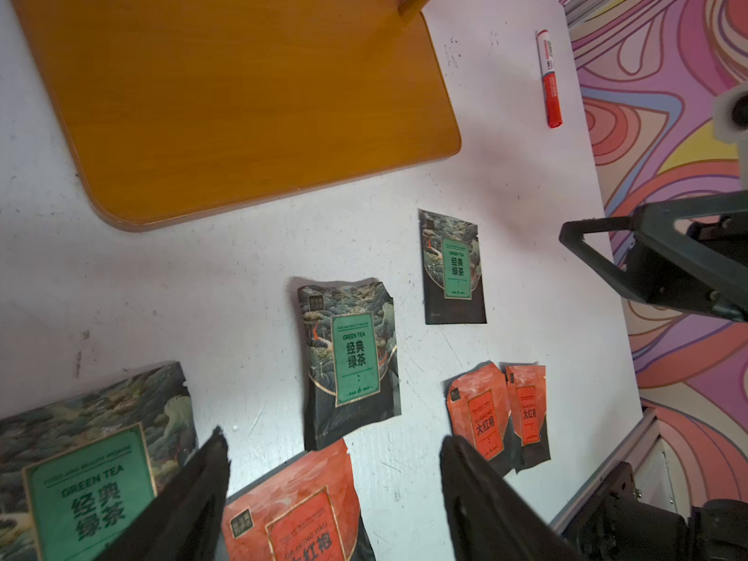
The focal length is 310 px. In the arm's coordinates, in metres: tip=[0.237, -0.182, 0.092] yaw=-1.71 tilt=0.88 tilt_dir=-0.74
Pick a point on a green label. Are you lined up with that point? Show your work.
Green label: pixel (91, 492)
Where the gripper would land, going straight down: (243, 410)
Error right in the picture ≈ -0.059 m
Error up in the picture ≈ -0.022 m
Picture right, in the arm's axes = (cos(yaw), sin(yaw)) = (cos(-1.71), sin(-1.71)) = (-0.139, -0.990)
Picture up, in the arm's axes = (-sin(yaw), cos(yaw)) = (0.990, -0.139)
Move = error right × picture right + error up × picture up = -0.059 × (-0.139, -0.990) + (-0.022) × (0.990, -0.139) = (-0.014, 0.061) m
New position = tip + move = (0.237, -0.182) + (-0.014, 0.061) = (0.223, -0.121) m
Length of the move = √((-0.014)² + 0.061²) = 0.063 m
Lined up (within 0.02 m)? 0.063 ≥ 0.02, so no
